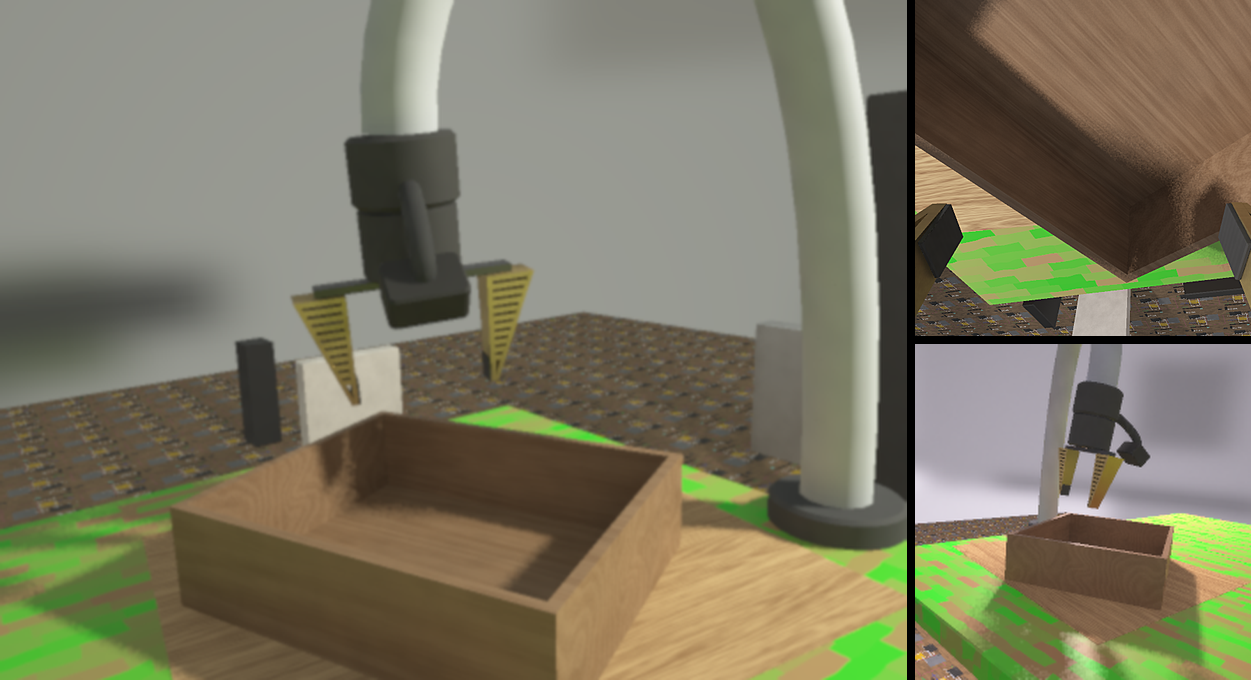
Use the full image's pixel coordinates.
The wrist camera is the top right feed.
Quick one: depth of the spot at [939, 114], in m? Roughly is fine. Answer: About 0.16 metres
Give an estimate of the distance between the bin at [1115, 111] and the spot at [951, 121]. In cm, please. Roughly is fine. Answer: About 10 centimetres
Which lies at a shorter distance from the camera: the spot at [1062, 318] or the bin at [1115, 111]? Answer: The bin at [1115, 111]
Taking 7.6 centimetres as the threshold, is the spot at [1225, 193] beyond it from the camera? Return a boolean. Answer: True
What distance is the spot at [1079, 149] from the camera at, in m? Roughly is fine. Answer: About 0.22 metres
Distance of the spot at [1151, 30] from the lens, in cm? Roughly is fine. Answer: About 16 centimetres
